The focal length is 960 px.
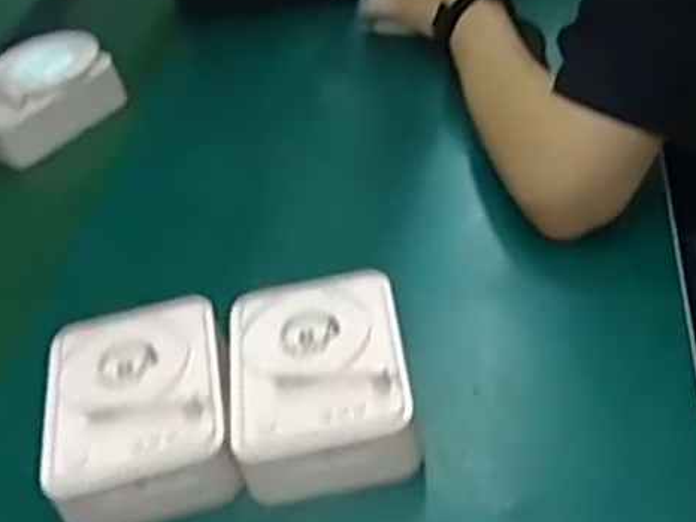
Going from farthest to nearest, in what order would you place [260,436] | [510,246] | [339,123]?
[339,123]
[510,246]
[260,436]

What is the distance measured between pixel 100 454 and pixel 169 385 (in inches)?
2.00

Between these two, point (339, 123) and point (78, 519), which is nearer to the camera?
point (78, 519)

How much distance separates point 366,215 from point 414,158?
0.063 meters

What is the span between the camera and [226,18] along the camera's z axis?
0.941 meters

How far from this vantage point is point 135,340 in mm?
571

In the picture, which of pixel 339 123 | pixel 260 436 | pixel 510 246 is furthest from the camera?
pixel 339 123

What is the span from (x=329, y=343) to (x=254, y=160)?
31.6cm

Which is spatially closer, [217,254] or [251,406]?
[251,406]

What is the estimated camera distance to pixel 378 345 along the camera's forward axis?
527 millimetres

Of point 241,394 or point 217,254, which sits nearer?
point 241,394

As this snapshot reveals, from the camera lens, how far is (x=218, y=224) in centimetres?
84.6

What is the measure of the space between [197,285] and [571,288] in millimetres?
378

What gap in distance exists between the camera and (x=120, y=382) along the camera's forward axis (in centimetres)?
55.1

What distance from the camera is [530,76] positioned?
2.099 feet

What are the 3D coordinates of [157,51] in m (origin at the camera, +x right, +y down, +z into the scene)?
(-0.175, -0.193, 0.917)

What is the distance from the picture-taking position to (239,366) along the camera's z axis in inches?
21.14

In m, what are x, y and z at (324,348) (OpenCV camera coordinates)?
(-0.013, 0.049, 0.540)

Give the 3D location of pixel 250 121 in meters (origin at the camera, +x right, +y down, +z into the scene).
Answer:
(-0.081, -0.117, 0.824)

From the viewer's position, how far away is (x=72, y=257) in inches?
34.03

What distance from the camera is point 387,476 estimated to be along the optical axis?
1.668ft

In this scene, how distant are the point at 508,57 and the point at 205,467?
0.361m

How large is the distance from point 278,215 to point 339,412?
0.355 m
